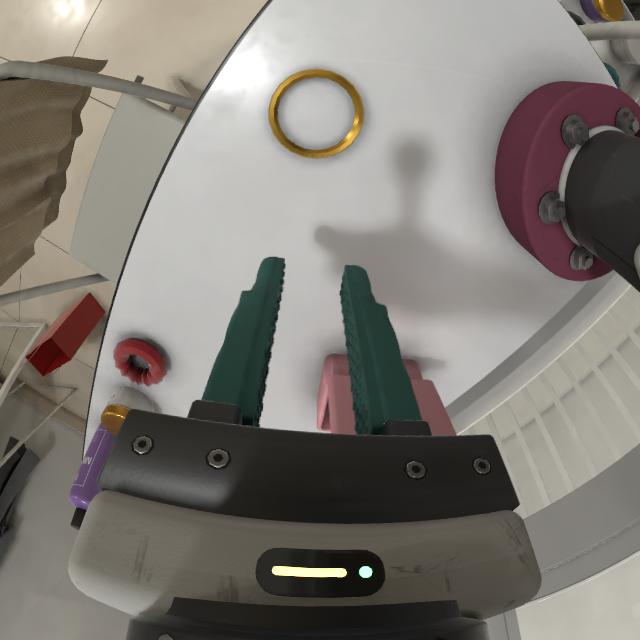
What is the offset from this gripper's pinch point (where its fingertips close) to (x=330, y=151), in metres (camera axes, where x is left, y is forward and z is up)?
(-0.011, 0.046, 0.096)

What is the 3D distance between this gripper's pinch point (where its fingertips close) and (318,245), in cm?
10.4

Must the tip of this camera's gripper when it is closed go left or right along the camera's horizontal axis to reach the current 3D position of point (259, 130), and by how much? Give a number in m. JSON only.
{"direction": "left", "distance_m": 0.040}

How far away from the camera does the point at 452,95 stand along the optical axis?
0.19 m

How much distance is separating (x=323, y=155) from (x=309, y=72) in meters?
0.06

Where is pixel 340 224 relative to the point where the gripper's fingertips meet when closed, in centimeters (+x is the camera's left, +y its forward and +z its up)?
(-1.9, 8.6, 5.2)

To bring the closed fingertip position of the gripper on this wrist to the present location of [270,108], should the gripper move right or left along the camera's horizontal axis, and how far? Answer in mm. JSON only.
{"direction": "left", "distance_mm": 30}

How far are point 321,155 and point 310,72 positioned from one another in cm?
6.1

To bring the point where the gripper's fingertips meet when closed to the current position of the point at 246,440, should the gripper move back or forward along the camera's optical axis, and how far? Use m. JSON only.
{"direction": "back", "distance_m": 0.107}

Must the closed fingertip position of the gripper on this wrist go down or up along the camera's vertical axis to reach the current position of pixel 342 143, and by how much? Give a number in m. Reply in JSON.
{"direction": "up", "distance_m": 0.101}

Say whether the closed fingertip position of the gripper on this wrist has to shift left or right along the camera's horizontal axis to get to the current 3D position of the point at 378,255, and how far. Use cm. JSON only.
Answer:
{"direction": "right", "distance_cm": 5.2}

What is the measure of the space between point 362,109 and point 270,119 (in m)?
0.06

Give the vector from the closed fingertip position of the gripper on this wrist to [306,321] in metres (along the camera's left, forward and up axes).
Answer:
(0.009, 0.142, -0.024)

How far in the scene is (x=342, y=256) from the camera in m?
0.27

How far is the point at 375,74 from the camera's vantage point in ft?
0.60

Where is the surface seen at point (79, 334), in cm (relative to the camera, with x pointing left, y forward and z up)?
(90.8, 103.1, -5.5)

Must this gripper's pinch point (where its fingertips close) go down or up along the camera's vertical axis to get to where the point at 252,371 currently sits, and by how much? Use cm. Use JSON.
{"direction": "down", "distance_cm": 3.7}

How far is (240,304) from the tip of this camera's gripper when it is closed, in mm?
56

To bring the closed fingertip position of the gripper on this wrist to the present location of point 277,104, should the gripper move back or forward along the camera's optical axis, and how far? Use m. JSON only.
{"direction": "forward", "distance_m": 0.026}

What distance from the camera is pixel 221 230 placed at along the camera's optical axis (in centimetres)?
25.4
